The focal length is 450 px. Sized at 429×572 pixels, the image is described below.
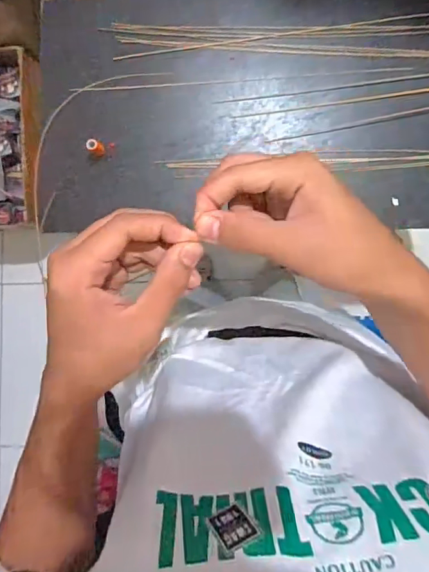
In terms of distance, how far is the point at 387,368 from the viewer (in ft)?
1.46

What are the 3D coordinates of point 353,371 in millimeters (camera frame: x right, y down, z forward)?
(106, 59, 393)

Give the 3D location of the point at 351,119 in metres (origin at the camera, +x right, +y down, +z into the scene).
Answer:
(0.209, -0.260, 0.676)

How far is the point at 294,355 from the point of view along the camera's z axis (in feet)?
1.35

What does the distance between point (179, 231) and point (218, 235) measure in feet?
0.08

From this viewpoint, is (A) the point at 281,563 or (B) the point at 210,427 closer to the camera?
(A) the point at 281,563

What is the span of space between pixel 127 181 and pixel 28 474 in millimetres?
457

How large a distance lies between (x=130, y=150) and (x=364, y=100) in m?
0.37

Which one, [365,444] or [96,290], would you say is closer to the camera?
[96,290]

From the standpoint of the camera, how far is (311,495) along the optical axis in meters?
0.28

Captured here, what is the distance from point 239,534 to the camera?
0.25 meters

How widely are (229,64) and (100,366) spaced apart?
1.783 ft

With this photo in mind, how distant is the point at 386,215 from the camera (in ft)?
2.35

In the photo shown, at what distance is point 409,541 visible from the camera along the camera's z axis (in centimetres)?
24.6

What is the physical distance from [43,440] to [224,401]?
12.8 centimetres

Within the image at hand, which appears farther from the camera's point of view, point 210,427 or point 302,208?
point 210,427

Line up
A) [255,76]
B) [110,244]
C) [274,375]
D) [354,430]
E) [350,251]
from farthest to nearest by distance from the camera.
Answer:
[255,76] → [274,375] → [354,430] → [350,251] → [110,244]

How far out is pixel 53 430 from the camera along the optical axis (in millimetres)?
311

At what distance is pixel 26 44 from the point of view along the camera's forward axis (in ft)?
2.96

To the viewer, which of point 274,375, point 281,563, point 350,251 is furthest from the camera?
point 274,375

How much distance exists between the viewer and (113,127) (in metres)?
0.66

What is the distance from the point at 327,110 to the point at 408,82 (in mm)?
124

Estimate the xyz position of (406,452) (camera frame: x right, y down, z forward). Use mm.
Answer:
(109, 90, 308)
